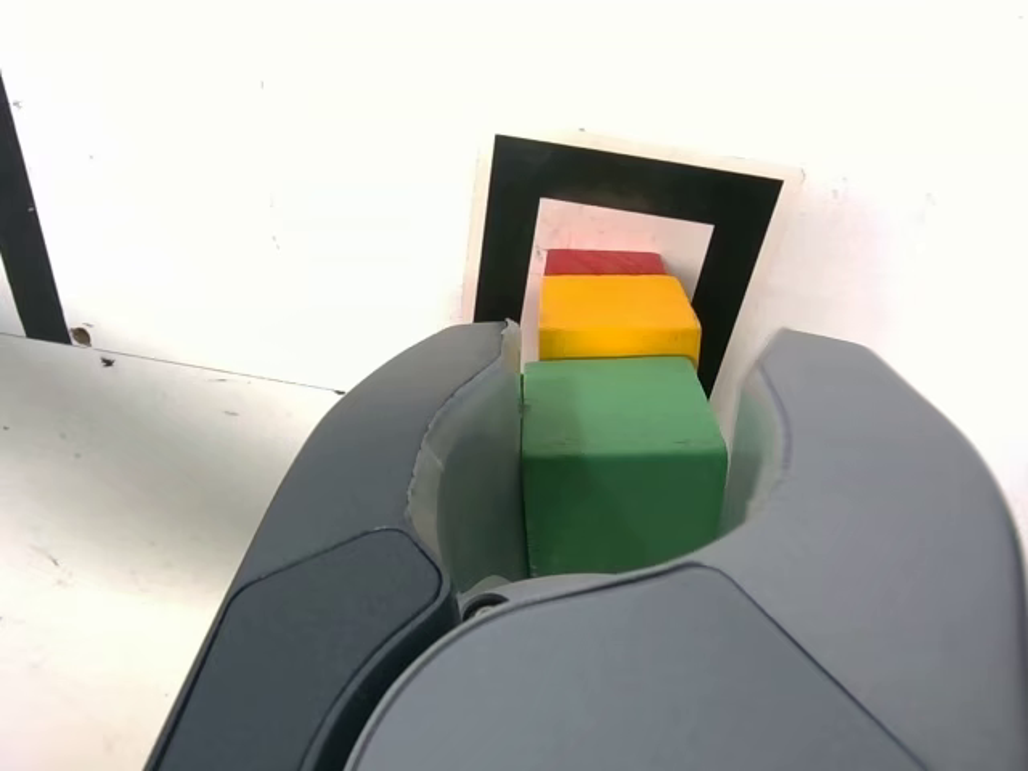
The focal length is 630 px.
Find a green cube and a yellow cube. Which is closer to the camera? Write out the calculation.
Green cube: at (644, 490), depth ≈ 12.1 cm
Yellow cube: at (595, 317), depth ≈ 15.8 cm
Compare the depths: 12.1 < 15.8
Answer: green cube
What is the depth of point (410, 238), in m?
0.229
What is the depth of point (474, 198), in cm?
22.0
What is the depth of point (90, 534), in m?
0.321
